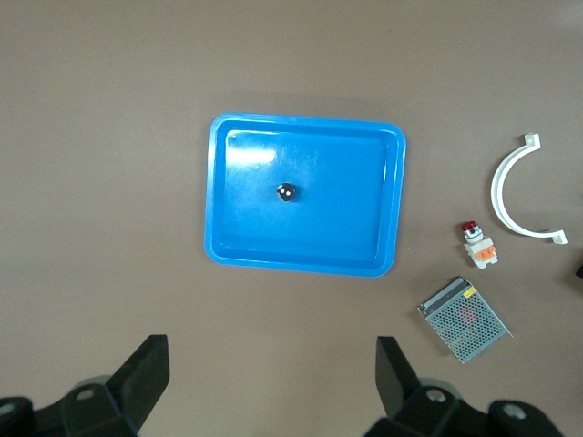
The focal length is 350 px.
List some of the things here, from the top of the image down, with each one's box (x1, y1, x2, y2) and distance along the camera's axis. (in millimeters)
blue plastic tray: [205, 114, 405, 277], 598 mm
white curved plastic part: [491, 134, 568, 244], 588 mm
small black object: [277, 183, 295, 201], 599 mm

